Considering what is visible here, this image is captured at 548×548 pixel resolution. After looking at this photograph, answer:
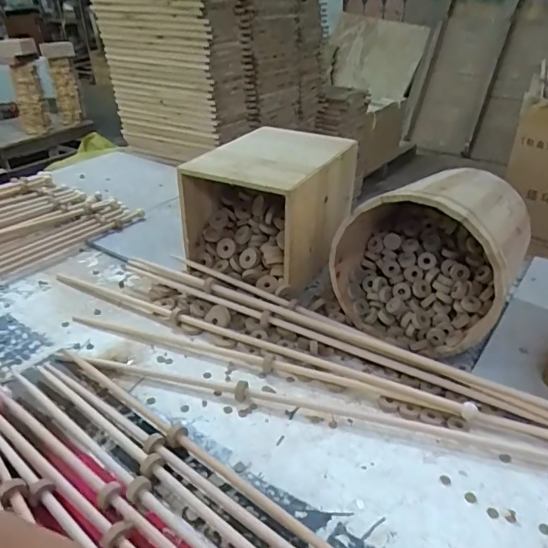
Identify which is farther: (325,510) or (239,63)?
(239,63)

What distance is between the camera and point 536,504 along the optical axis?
473 mm

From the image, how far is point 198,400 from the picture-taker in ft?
1.96

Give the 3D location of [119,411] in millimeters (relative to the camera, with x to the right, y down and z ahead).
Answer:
(-188, 167, 582)

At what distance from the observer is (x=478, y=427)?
0.55 meters

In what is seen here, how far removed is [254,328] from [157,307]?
170 mm

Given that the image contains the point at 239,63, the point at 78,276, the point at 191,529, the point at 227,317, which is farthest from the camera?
the point at 239,63

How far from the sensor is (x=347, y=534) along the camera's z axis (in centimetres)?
45.0

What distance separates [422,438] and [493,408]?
100mm

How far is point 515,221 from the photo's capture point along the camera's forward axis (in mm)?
632

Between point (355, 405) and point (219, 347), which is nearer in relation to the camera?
point (355, 405)

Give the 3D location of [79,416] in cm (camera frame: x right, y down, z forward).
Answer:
(-23.3, 17.1, 57.4)

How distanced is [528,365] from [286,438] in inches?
13.47

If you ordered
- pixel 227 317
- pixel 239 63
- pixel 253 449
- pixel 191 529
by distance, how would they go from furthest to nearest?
1. pixel 239 63
2. pixel 227 317
3. pixel 253 449
4. pixel 191 529

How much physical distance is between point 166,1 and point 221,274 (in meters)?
0.83

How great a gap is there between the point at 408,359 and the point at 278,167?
336mm

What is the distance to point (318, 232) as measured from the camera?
79.1cm

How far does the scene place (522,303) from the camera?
0.74m

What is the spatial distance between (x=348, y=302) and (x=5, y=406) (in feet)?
1.53

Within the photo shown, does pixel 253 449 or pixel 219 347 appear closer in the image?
pixel 253 449

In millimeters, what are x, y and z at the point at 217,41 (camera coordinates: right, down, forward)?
(-139, -575, 1182)

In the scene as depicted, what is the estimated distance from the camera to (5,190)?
3.434ft

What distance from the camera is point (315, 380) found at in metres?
0.62
